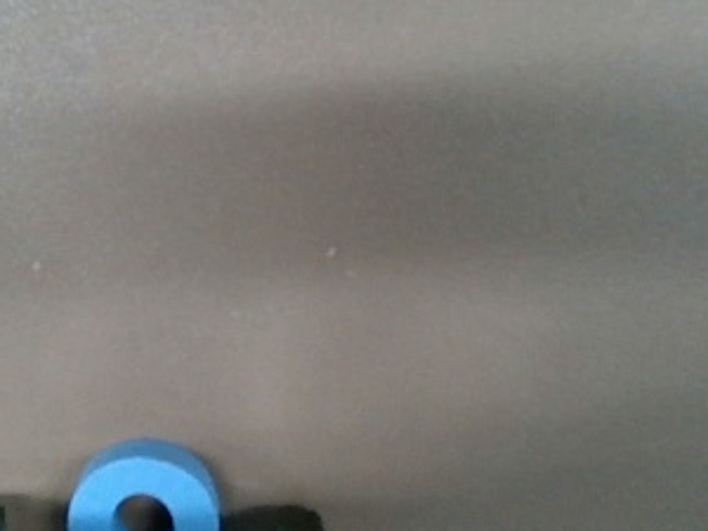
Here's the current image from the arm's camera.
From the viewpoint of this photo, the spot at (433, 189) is 15.1 centimeters away.
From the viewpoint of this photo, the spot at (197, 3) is 14.1 centimeters away.
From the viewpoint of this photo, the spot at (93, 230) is 14.6 centimeters away.
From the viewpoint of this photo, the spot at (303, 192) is 14.9 centimeters away.
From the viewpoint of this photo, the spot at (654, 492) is 16.5 centimeters away.
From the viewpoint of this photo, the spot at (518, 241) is 15.4 centimeters away.
